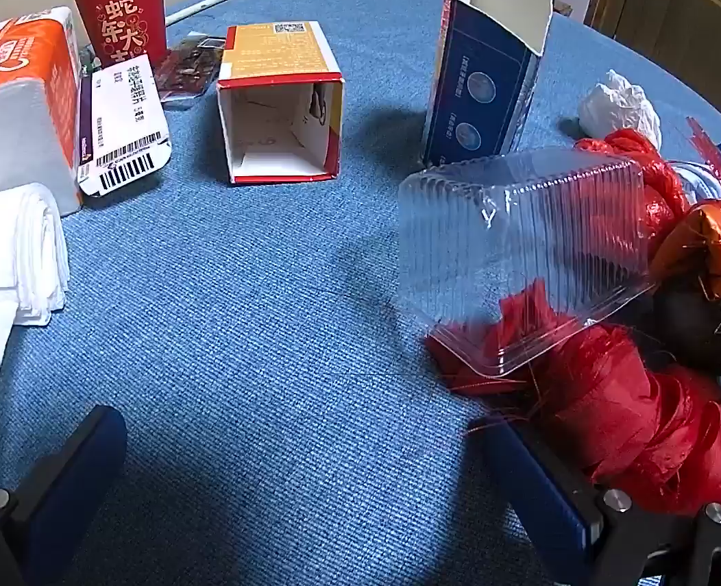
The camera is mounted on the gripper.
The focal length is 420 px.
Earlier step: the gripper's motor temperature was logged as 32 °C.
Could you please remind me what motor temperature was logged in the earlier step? The motor temperature was logged as 32 °C.
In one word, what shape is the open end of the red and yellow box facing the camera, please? Square
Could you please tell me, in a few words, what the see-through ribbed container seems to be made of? Clear plastic
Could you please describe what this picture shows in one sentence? A gripper's two dark jaws reach over a blue cloth-covered surface scattered with open boxes, a clear plastic container, white tissues and crumpled red material.
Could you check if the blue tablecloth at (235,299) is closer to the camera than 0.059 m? No
